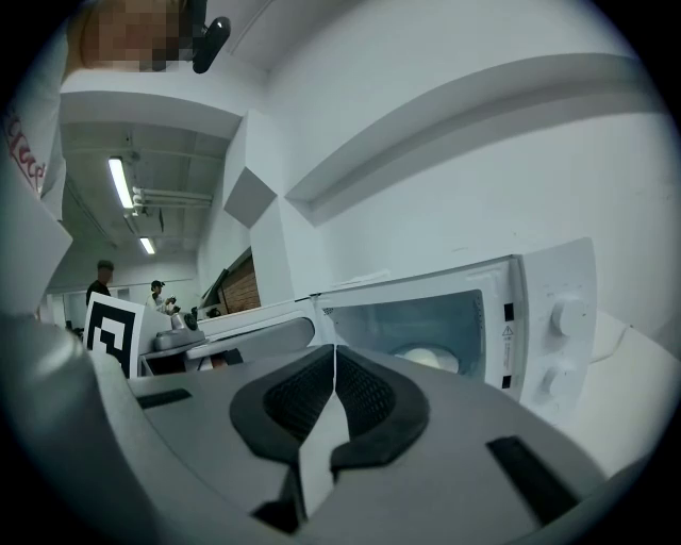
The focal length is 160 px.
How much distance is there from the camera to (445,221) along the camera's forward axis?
0.447m

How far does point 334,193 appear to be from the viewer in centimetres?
72.1

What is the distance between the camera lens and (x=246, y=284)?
5.249ft

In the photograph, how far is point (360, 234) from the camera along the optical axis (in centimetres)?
65.2

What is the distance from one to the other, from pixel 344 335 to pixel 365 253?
14.08 inches

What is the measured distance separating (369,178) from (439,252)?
39.8 centimetres

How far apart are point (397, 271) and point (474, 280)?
1.321 ft

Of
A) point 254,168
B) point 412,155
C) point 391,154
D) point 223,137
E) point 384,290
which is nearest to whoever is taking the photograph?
point 384,290

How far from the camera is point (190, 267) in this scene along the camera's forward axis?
3.900 metres

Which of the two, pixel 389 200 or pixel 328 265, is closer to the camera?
pixel 389 200

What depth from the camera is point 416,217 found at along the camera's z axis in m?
0.503

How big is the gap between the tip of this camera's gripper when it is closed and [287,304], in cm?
20.1

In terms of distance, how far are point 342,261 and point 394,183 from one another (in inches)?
15.28

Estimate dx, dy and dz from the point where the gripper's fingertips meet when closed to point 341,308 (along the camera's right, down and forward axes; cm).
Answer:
(1.3, 4.8, 28.7)

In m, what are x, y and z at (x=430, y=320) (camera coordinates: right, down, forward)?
(0.277, 0.160, 0.433)

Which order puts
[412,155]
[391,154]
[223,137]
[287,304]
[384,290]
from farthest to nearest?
[223,137]
[391,154]
[412,155]
[287,304]
[384,290]

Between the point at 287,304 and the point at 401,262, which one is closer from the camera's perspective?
the point at 287,304

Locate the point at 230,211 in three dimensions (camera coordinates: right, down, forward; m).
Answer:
(-0.669, -0.350, 0.854)

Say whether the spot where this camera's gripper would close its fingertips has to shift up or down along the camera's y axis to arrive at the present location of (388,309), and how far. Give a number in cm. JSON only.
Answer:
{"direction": "down", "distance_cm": 8.6}

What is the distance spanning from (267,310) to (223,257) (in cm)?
188.4

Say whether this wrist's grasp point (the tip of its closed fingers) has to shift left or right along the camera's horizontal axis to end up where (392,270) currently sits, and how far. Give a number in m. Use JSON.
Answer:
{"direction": "right", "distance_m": 0.205}

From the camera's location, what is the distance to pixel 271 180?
0.685 metres

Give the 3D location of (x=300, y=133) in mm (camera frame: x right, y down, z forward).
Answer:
(-178, -631, 615)

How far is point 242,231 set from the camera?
119.8 centimetres

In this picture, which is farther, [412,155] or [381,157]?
[381,157]

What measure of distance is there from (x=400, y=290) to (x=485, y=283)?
11.3cm

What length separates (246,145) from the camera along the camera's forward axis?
608 mm
